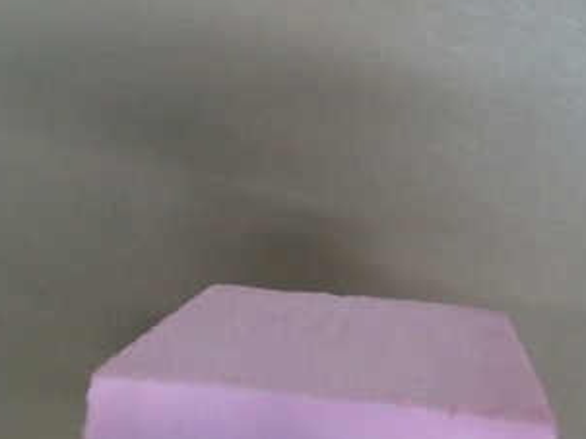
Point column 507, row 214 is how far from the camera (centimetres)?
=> 24.6 cm.
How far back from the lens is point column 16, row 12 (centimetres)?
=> 26.4 cm.
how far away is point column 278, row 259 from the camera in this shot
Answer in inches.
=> 10.4 in.
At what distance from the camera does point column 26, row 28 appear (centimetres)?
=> 26.4 cm.
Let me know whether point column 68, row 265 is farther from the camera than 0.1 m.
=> Yes.
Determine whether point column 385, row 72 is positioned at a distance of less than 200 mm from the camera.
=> No.
